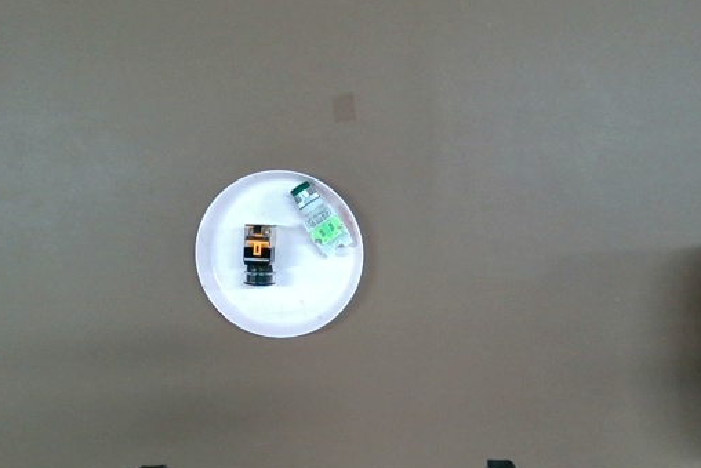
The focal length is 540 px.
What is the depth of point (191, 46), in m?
0.582
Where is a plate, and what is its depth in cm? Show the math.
Position in the image: (315, 286)
Opposite edges: (196, 254), (363, 254)
Apparent span = 363 - 196 = 167 px
True span ≈ 18.5 cm
Distance = focal length × true span / apparent span = 540 × 18.5 / 167 = 59.8 cm
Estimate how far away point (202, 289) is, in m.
0.610
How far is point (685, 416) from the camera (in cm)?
62.7
